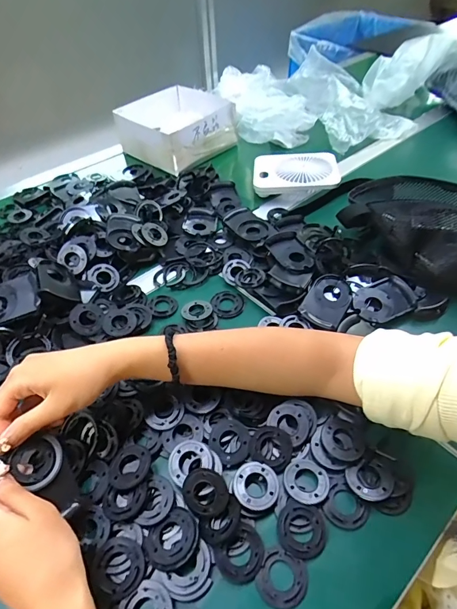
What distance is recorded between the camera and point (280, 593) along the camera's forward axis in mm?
310

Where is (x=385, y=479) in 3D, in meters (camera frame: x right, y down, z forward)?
(0.156, 0.173, 0.360)

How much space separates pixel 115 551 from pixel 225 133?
0.81 meters

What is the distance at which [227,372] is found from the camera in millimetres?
379

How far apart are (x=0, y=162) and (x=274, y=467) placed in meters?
1.65

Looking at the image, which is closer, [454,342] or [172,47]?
[454,342]

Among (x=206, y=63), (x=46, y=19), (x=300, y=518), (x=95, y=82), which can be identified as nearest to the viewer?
(x=300, y=518)

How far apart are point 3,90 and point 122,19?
0.57m

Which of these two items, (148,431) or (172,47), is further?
(172,47)

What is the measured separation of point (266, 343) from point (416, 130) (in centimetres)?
77.9

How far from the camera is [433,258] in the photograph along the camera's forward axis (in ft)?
1.71

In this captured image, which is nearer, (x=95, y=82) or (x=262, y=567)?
(x=262, y=567)

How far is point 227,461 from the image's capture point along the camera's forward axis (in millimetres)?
374

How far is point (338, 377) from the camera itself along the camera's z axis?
0.38 metres

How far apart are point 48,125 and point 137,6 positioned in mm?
618

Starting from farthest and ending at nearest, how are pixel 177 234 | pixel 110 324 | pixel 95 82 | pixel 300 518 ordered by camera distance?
pixel 95 82
pixel 177 234
pixel 110 324
pixel 300 518

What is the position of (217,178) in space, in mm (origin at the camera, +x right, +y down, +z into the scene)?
(-23, -262, 756)

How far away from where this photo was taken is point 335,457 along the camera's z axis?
367 millimetres

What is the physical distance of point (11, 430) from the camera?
320 millimetres

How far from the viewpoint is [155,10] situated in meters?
0.97

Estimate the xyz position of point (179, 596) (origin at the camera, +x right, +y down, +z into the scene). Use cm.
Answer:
(-4.1, 24.5, 30.6)

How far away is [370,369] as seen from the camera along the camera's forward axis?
0.34 meters

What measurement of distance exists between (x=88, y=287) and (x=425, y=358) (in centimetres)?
43.8
